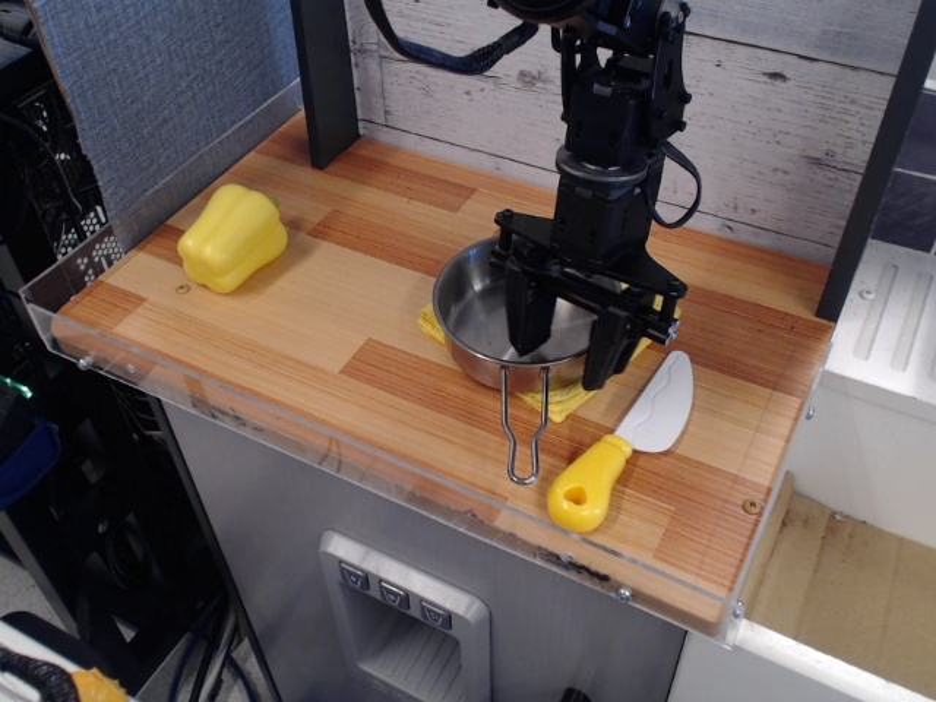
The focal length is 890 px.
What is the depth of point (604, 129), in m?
0.37
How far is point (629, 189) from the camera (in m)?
0.39
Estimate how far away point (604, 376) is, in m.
0.42
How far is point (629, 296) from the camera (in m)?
0.40
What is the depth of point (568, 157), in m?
0.38
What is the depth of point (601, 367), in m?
0.42
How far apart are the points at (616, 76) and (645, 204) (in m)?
0.06
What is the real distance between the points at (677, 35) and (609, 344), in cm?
13.6
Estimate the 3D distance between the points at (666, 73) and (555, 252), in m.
0.10
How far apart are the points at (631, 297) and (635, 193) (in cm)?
4.6
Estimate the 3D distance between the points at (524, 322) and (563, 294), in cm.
2.6
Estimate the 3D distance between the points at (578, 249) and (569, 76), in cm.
7.5
